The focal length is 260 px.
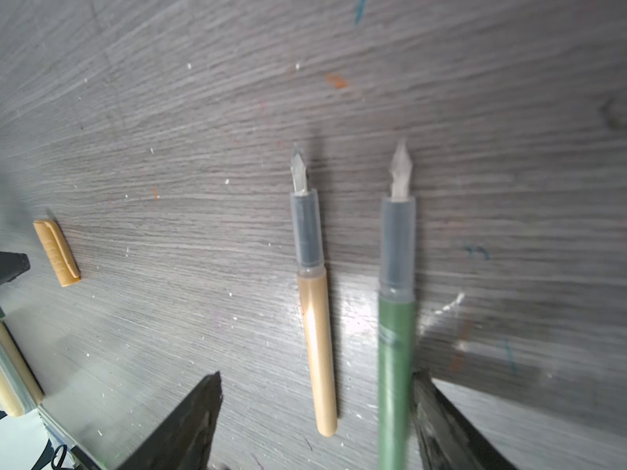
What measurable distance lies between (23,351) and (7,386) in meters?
0.06

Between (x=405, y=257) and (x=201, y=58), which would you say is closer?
(x=405, y=257)

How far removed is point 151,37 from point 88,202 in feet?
0.43

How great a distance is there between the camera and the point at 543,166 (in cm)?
6.6

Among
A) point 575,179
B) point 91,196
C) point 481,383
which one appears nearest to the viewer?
point 575,179

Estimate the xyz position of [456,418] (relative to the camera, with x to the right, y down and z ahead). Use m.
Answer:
(0.037, 0.044, 0.067)

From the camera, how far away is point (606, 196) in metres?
0.06

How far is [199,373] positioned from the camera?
0.19 meters

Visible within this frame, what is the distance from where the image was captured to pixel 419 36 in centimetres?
7.1

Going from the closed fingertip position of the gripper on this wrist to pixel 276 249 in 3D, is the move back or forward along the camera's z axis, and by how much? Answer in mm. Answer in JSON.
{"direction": "forward", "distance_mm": 24}

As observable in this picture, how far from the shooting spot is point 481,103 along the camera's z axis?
0.07m

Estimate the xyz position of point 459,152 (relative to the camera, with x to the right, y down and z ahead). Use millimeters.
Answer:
(41, -22, 74)

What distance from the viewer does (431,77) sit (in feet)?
0.24

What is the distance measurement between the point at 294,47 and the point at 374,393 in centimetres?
13.1

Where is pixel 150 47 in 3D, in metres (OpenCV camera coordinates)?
(-0.073, -0.079, 0.119)

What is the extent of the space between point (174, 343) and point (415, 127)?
20.0 centimetres

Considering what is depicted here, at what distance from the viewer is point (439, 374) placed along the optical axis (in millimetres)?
97

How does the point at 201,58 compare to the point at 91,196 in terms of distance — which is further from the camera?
the point at 91,196

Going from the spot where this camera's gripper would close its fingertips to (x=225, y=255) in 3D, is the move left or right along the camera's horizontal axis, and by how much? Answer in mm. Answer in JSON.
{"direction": "left", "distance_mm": 45}

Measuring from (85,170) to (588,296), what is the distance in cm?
25.8

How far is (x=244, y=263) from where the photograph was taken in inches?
5.14

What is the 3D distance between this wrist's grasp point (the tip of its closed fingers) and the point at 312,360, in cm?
1.9

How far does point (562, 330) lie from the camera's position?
0.07 meters

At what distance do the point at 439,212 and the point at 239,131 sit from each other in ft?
0.27

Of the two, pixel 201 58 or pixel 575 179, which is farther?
pixel 201 58

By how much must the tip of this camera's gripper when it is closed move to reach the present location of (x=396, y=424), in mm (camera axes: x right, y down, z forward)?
(31, 16, 4)

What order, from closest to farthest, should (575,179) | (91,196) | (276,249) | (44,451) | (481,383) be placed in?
(575,179) < (481,383) < (276,249) < (91,196) < (44,451)
